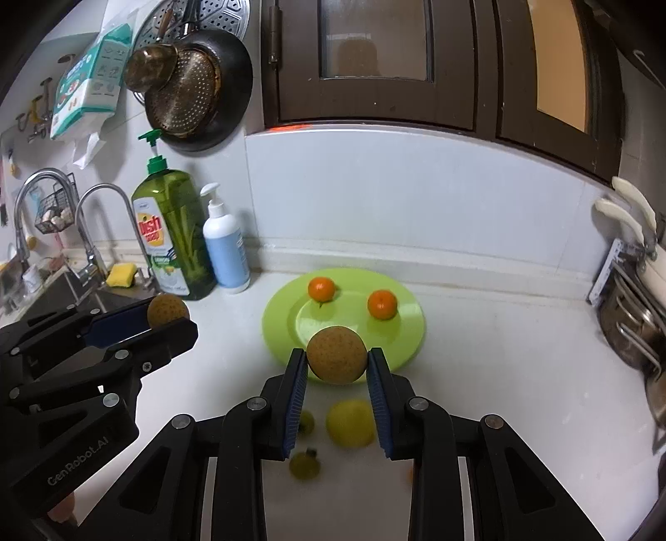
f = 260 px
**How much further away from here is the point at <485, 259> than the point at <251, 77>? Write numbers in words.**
thirteen centimetres

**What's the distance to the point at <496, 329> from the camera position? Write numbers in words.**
thirty-four centimetres

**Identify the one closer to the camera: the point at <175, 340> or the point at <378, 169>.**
the point at <175, 340>

